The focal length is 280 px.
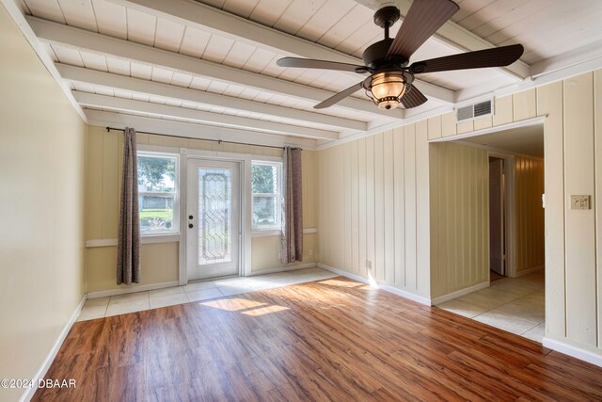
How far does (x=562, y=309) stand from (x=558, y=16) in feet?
7.55

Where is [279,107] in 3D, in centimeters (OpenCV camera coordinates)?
(-27, -118, 353)

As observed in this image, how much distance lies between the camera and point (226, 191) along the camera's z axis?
15.7ft

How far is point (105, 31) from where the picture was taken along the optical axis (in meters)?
1.97

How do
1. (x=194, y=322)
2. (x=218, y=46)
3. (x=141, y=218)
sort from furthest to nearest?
1. (x=141, y=218)
2. (x=194, y=322)
3. (x=218, y=46)

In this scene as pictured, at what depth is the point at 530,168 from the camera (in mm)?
5125

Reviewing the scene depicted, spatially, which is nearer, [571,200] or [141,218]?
[571,200]

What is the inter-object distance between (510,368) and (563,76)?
96.9 inches

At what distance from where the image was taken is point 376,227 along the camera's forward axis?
4242mm

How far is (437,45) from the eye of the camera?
6.98 ft

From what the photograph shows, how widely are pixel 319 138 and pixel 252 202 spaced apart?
1.71 metres

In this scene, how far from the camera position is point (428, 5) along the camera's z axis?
110cm

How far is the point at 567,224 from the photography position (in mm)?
2389

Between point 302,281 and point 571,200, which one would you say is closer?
point 571,200

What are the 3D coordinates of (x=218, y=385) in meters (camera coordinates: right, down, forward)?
(-0.60, 1.34, 2.03)

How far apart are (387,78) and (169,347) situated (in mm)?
2786

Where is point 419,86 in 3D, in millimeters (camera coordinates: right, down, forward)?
(1165, -1133, 2758)

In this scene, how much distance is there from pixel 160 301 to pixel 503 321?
13.4ft

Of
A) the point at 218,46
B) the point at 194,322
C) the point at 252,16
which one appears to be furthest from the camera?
the point at 194,322

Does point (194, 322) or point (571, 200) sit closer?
point (571, 200)

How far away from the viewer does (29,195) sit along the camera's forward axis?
1.88 metres

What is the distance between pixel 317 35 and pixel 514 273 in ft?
16.6

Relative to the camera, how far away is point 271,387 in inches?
79.2
